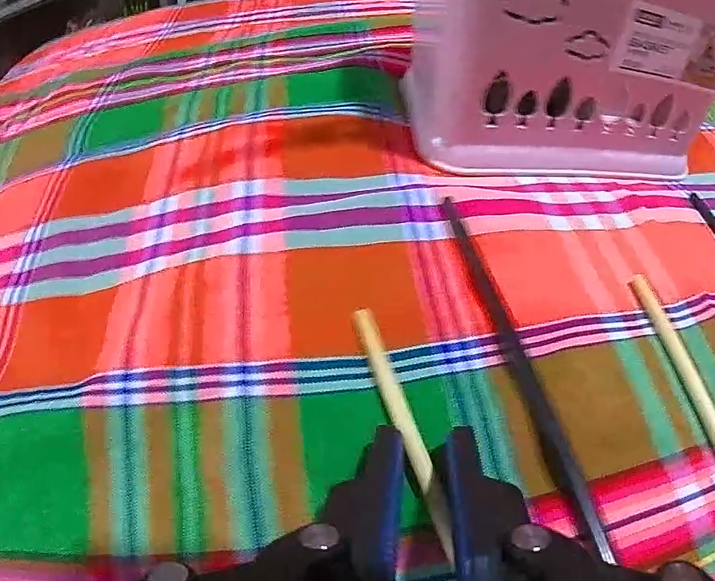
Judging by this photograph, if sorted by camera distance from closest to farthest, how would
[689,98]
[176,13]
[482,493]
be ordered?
[482,493] → [689,98] → [176,13]

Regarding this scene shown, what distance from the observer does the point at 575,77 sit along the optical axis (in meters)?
0.173

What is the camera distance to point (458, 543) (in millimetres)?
77

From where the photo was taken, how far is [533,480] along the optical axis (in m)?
0.117

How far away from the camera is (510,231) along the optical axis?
0.576 ft

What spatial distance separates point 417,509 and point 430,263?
83 millimetres

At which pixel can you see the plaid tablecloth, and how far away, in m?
(113, 252), 0.172 m

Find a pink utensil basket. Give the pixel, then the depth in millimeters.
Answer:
(576, 69), 169 millimeters

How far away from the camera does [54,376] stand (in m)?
0.137

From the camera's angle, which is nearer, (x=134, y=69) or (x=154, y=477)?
(x=154, y=477)

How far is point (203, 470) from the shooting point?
0.121 m

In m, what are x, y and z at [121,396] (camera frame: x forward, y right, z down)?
(0.133, -0.072, 0.031)

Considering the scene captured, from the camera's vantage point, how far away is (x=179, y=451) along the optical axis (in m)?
0.124

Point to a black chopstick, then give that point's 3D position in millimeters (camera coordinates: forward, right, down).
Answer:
[512,348], at (143, 47, 18)

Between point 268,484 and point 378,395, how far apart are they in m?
0.039

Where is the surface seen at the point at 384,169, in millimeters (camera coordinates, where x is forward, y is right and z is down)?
(199, 10, -50)

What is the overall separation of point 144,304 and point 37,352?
4.5 centimetres

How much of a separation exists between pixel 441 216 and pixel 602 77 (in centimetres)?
9.3

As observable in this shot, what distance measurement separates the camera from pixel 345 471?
121 mm

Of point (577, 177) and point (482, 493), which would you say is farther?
point (577, 177)
